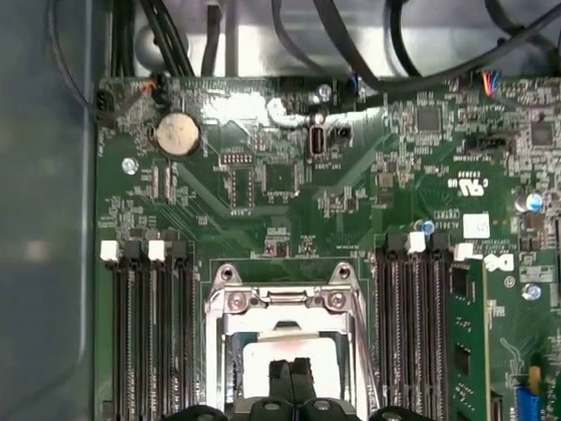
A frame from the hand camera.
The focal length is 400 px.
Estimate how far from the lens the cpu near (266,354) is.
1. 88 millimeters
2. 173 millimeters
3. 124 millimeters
2

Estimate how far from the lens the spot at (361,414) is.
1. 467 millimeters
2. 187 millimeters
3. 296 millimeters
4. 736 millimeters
2

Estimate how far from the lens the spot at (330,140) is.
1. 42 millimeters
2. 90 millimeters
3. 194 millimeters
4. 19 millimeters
3

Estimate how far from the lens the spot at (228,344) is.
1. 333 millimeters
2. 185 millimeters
2

